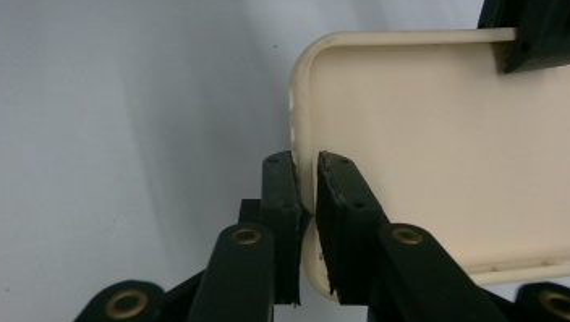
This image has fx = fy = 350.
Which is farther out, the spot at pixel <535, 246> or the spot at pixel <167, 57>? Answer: spot at pixel <167, 57>
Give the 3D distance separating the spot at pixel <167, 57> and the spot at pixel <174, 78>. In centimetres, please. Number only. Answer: 1.1
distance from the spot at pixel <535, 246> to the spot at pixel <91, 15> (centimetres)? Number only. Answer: 19.9
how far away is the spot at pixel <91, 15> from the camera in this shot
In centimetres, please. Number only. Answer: 16.2
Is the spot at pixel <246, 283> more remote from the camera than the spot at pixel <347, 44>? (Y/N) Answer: N
